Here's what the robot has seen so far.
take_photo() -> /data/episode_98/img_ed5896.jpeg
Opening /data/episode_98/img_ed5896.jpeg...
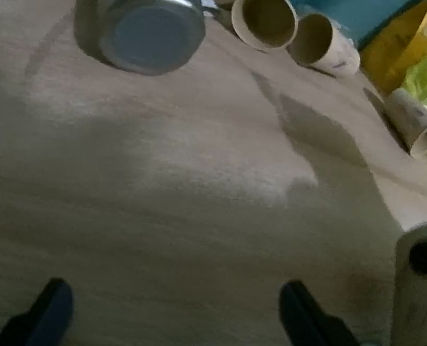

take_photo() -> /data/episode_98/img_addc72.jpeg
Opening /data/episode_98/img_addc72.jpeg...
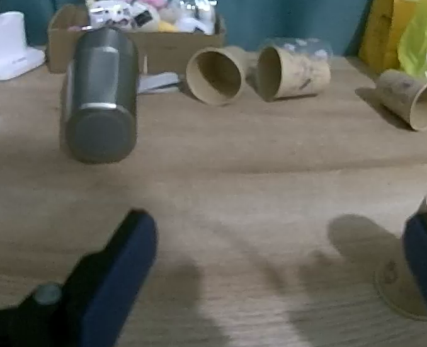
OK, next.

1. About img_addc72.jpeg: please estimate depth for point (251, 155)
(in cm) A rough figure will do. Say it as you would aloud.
Forty centimetres
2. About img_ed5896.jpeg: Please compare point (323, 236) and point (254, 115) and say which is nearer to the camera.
Point (323, 236)
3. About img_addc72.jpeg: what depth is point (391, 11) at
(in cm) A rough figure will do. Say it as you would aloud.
Fifty-four centimetres
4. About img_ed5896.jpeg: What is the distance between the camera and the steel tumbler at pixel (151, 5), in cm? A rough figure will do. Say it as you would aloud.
Seventeen centimetres
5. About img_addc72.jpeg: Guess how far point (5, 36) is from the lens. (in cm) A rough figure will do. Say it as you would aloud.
Forty-nine centimetres
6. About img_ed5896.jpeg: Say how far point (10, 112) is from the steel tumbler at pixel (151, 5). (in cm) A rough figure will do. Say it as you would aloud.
Ten centimetres
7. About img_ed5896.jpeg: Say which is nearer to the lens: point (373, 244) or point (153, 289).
Point (153, 289)
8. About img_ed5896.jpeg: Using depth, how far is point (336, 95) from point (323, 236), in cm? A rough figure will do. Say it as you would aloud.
Twenty-three centimetres
